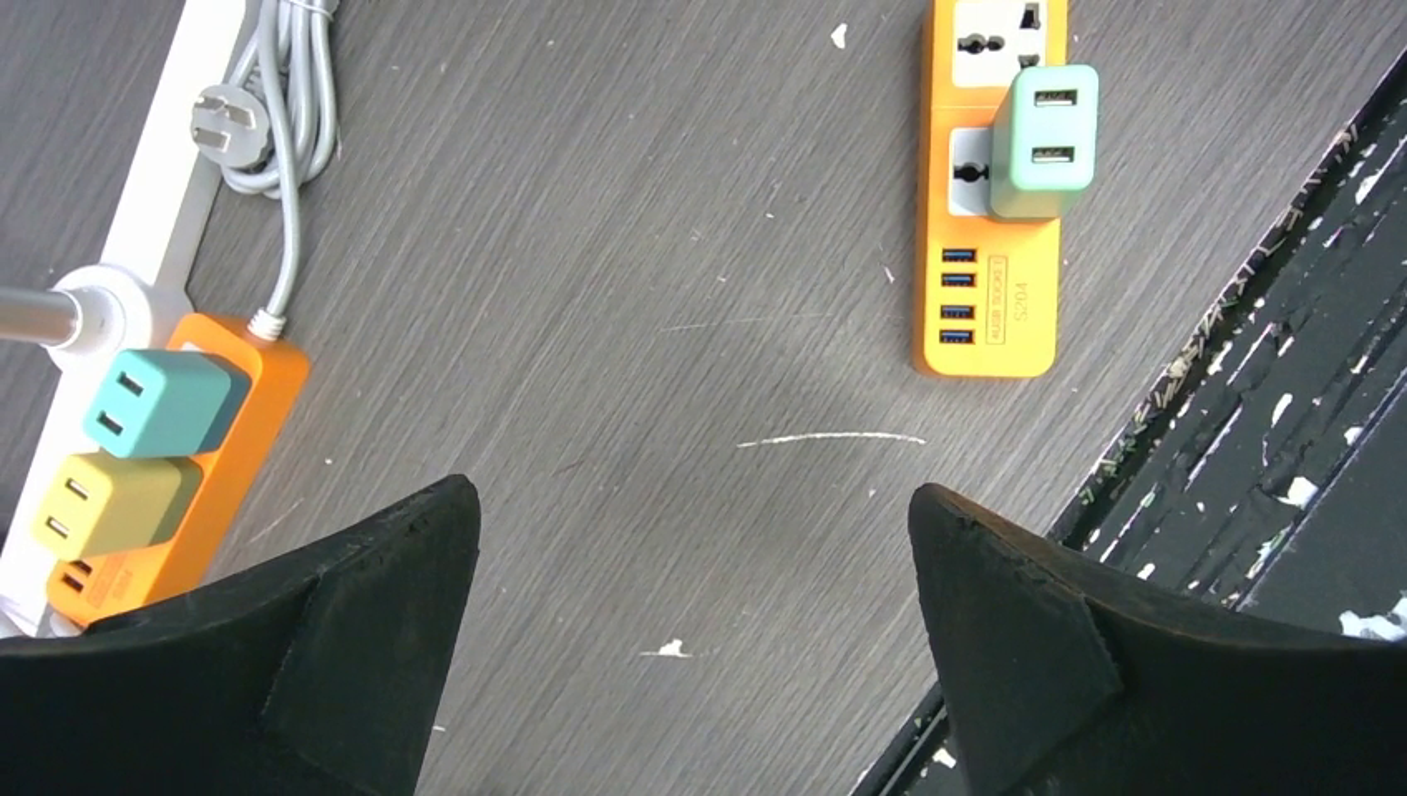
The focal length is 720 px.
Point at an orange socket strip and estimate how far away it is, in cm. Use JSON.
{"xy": [110, 584], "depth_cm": 32.7}
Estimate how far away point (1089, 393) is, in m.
0.294
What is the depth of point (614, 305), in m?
0.324
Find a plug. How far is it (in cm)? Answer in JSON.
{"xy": [1047, 115], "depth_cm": 22.4}
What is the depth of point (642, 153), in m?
0.322
